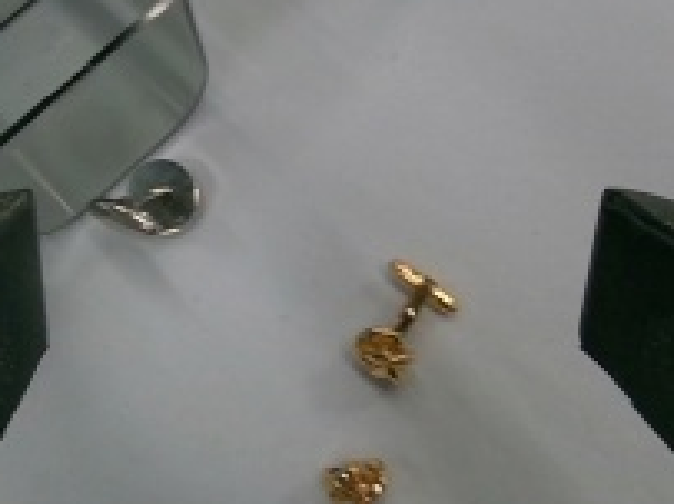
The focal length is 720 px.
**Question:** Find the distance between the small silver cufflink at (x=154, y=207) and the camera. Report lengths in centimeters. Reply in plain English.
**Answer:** The camera is separated from the small silver cufflink at (x=154, y=207) by 17.2 cm.

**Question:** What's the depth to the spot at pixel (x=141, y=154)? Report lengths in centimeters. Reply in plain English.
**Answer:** The distance between the lens and the spot at pixel (x=141, y=154) is 17.6 cm.

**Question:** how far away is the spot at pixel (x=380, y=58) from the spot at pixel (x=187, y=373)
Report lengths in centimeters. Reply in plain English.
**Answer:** From the spot at pixel (x=187, y=373) to the spot at pixel (x=380, y=58) it is 9.2 cm.

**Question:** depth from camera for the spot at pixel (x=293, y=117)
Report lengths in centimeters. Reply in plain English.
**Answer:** In camera coordinates, the spot at pixel (x=293, y=117) has a depth of 18.0 cm.

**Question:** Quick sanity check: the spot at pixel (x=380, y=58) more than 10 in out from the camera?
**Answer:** Nope

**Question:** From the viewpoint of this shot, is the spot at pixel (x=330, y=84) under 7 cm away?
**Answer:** Nope

